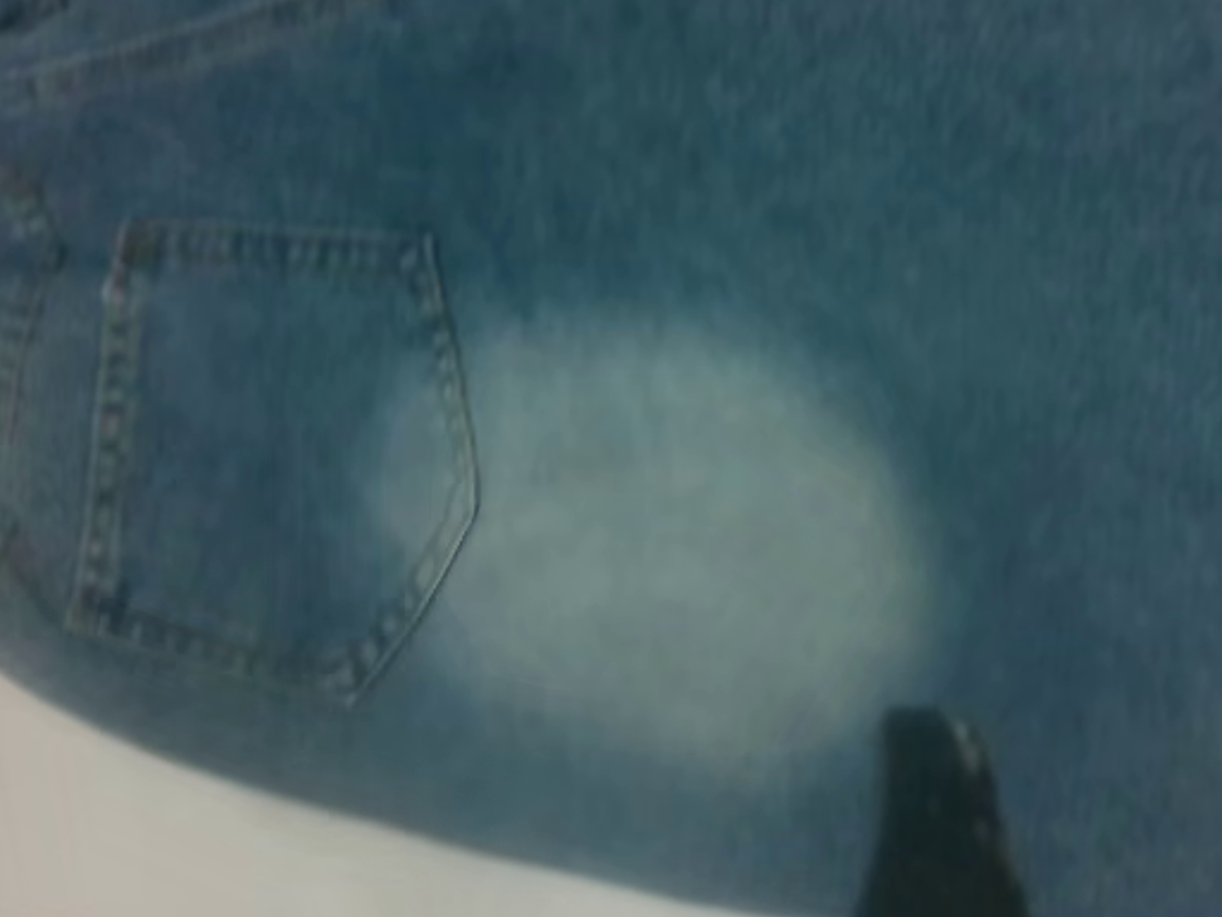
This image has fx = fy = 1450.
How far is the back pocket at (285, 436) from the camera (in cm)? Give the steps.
Real span ~ 12.6 cm
Edge pixels: (259, 680), (307, 232)
Span in pixels = sqrt((307 - 259)**2 + (680 - 232)**2) = 451 px
Depth = focal length * real span / span in pixels = 1450 * 12.6 / 451 = 40.5 cm
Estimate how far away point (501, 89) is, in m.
0.372
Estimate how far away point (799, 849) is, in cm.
32.6
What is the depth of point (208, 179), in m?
0.425
